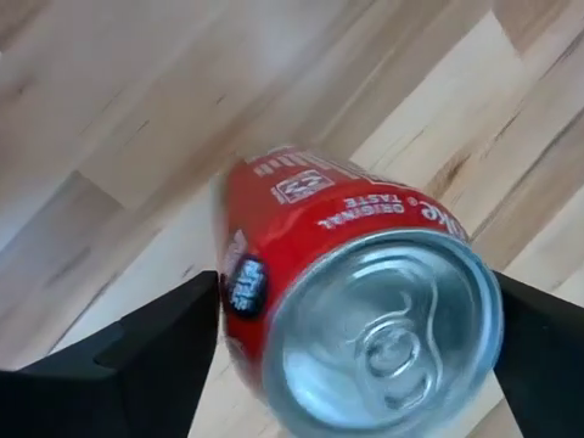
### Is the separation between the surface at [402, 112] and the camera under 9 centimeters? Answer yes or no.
no

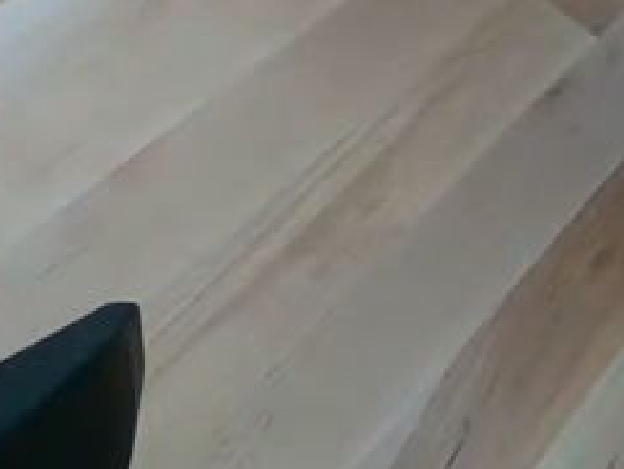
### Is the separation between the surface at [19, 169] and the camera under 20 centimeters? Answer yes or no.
no

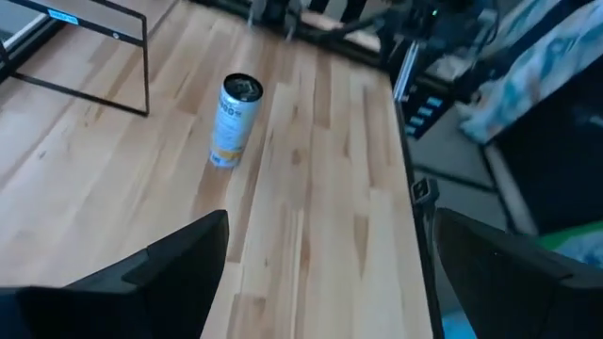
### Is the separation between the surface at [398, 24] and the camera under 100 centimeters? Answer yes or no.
yes

